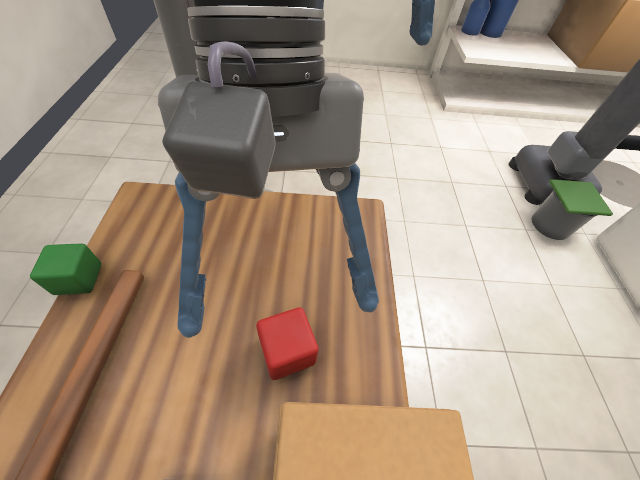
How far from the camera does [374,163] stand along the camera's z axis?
1753 mm

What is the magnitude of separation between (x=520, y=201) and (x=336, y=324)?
5.415 ft

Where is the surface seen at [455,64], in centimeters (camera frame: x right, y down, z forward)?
(100.2, -129.8, 234.0)

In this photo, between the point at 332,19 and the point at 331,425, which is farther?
the point at 332,19

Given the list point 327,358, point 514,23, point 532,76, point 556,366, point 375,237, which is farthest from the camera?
point 532,76

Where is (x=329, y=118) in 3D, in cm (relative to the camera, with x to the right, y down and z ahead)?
(0.5, -6.1, 15.9)

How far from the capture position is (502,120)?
2110mm

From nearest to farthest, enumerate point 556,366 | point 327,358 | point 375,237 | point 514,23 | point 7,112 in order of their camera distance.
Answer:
point 327,358
point 375,237
point 556,366
point 7,112
point 514,23

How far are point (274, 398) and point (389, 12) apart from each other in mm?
2567

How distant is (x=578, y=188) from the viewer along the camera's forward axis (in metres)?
1.428

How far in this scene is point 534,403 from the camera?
1068mm

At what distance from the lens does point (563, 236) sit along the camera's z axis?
1487 mm

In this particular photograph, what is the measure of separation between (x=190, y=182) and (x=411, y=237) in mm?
1439

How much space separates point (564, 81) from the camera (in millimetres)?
2407

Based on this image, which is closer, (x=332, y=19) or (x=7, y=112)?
(x=7, y=112)

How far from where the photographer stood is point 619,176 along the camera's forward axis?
6.035 feet

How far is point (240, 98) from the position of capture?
3.36 inches

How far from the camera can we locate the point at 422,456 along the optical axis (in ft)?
0.726

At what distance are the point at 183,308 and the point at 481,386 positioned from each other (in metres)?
1.173

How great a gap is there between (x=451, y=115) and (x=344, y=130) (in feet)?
7.402

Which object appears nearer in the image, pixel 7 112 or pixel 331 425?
pixel 331 425

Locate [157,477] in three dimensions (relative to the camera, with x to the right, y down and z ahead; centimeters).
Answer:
(-15.3, 22.4, 29.8)

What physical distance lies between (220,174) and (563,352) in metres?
1.506
